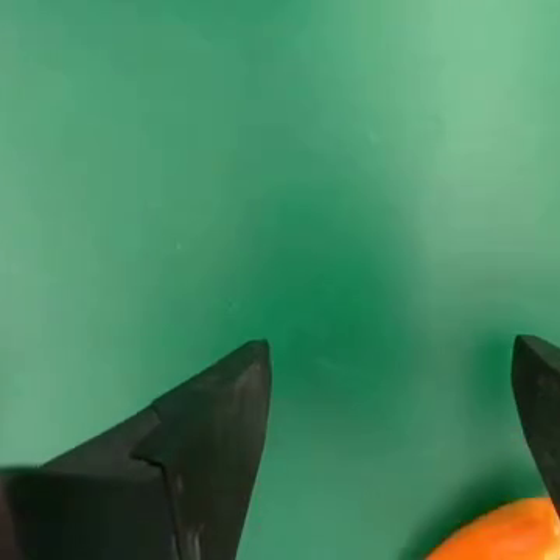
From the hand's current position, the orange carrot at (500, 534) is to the right.
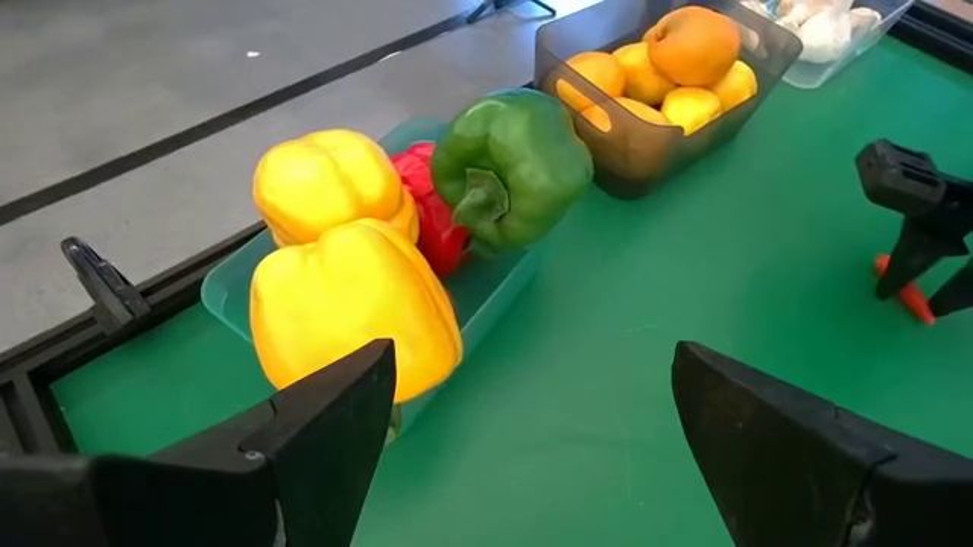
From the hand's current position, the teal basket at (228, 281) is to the left.
